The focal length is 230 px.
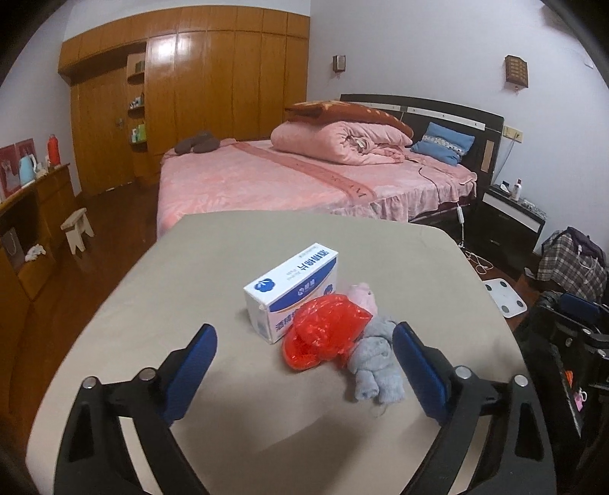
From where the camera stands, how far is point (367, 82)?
6.461ft

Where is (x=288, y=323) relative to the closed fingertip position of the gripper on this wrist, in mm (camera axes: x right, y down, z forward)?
(-15, 26, 88)

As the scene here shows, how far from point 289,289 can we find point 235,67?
3.324 m

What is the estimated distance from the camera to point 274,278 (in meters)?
0.209

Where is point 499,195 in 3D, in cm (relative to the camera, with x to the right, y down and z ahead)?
(123.7, -40.7, 104.5)

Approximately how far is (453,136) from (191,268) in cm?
192.5

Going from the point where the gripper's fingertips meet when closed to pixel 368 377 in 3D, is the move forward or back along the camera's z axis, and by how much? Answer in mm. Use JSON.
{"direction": "forward", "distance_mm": 31}

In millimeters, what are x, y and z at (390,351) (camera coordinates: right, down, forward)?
(71, 75, 171)

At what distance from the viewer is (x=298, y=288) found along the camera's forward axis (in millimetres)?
210

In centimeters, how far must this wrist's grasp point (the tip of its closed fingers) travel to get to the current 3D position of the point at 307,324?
3.9

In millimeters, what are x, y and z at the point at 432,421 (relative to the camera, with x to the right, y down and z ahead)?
(110, 139, 142)

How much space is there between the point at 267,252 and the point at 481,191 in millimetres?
1553

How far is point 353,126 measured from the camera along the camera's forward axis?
101.6 cm

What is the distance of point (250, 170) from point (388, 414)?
97.7 centimetres

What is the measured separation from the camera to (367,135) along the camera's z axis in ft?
3.537

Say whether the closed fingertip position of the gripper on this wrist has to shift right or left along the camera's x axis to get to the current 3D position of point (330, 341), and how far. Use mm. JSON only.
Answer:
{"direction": "right", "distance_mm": 19}

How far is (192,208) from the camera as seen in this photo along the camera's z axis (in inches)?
23.65

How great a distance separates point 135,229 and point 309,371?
2.032 meters

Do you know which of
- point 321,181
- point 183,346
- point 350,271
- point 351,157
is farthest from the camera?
point 351,157

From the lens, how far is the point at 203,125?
96.42 inches

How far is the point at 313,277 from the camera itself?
0.731 feet

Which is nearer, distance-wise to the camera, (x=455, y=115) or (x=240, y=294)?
(x=240, y=294)

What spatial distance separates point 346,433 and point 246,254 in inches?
10.50

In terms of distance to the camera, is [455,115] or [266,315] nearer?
[266,315]

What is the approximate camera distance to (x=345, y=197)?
2.528ft

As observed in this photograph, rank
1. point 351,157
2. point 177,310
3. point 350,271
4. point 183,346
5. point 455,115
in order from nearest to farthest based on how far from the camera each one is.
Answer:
1. point 183,346
2. point 177,310
3. point 350,271
4. point 351,157
5. point 455,115

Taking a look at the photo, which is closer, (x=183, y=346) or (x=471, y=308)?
(x=183, y=346)
